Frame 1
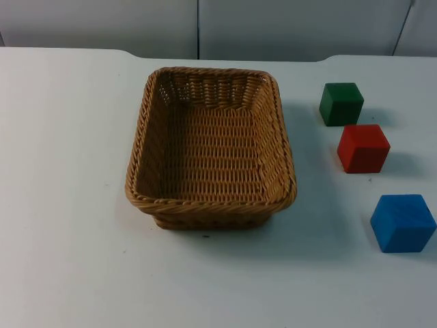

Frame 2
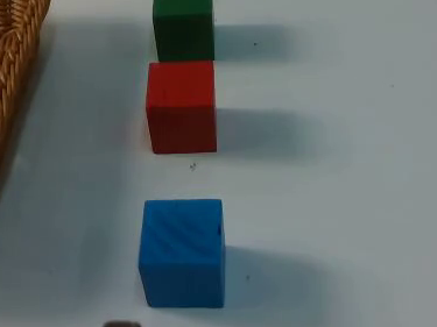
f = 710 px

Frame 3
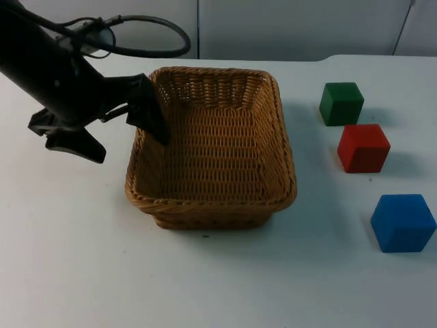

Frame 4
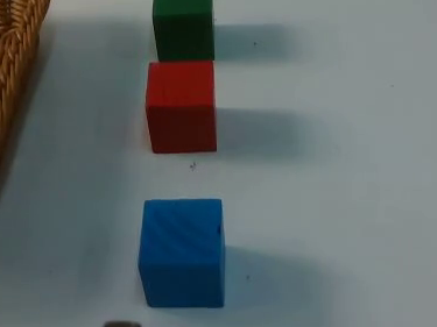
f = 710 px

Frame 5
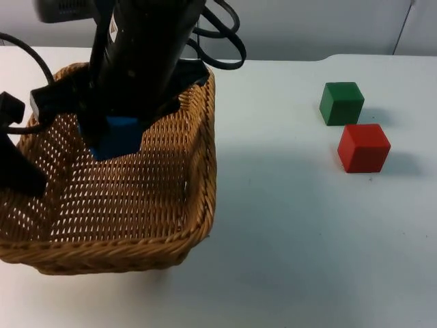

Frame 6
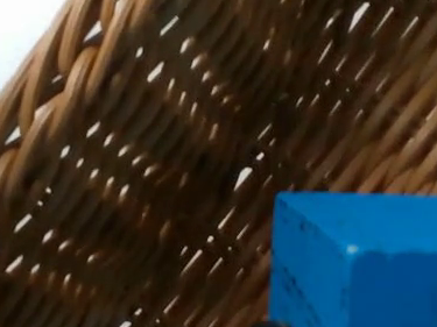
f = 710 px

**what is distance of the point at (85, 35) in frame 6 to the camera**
13.5 centimetres

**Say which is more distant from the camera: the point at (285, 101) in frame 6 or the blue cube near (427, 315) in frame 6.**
The point at (285, 101) in frame 6

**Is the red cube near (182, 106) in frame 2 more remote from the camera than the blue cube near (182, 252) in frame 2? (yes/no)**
Yes

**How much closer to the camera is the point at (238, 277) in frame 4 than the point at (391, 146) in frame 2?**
7.6 centimetres

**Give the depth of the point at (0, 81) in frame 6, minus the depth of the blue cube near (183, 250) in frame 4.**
-16.2 centimetres

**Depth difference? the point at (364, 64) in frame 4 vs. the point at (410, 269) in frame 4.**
14.0 centimetres

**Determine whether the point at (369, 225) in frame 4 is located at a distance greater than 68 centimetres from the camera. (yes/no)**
No

